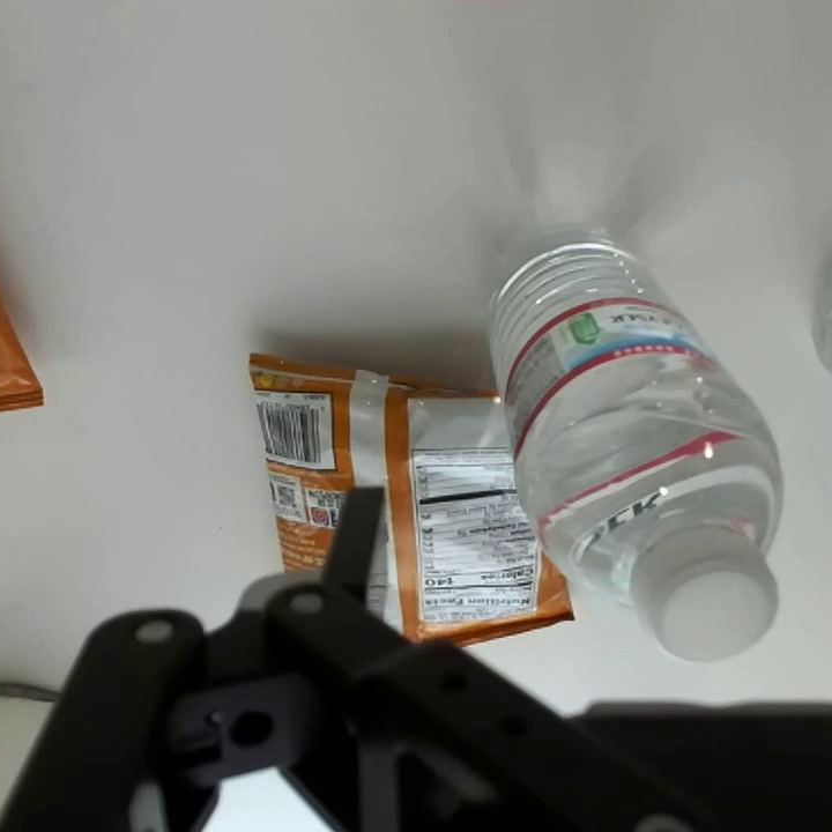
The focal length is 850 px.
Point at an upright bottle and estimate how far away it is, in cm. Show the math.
Location: (638, 398)
Opposite edges: (521, 502), (740, 389)
Size in the image = sqrt((740 - 521)^2 + (502 - 389)^2) = 246 px
Actual size: about 6.1 cm
Distance from the camera = focal length * actual size / size in the image = 850 * 6.1 / 246 = 21.1 cm
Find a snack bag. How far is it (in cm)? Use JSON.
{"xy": [470, 521], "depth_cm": 35.3}
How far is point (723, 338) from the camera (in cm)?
35.7
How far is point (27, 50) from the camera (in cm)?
29.4
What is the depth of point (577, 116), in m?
0.312
